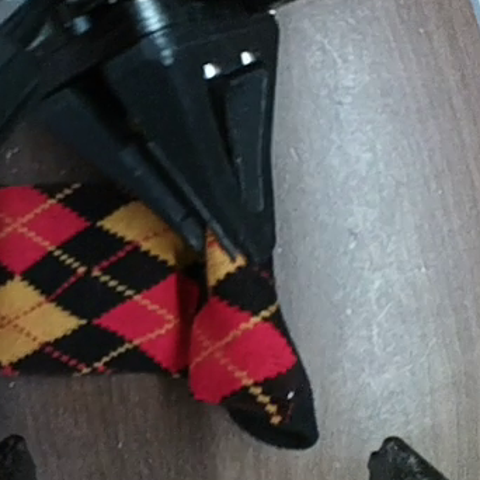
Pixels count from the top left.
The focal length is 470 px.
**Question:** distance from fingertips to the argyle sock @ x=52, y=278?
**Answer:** 0.100 m

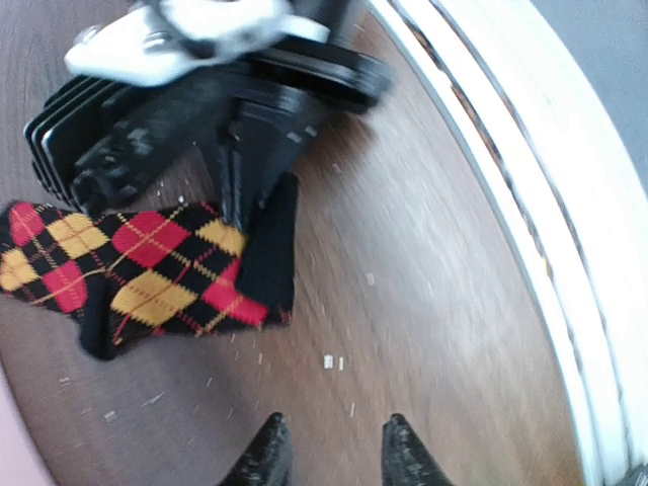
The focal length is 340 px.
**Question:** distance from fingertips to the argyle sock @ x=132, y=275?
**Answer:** 0.158 m

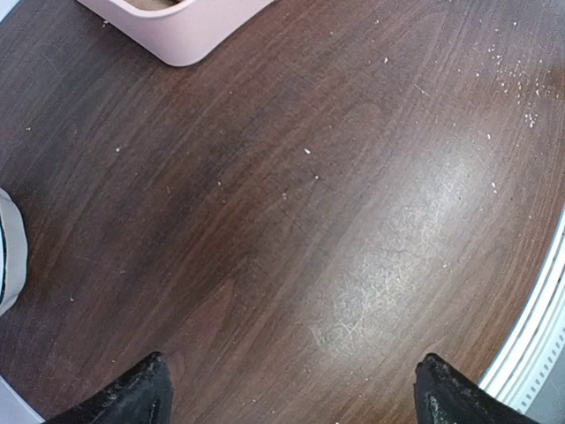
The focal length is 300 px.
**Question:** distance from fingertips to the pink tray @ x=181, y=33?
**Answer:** 0.204 m

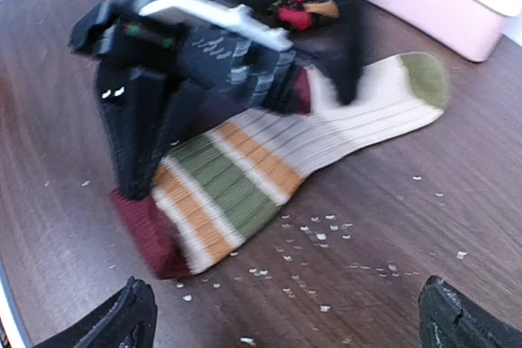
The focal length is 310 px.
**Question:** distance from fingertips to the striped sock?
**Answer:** 0.116 m

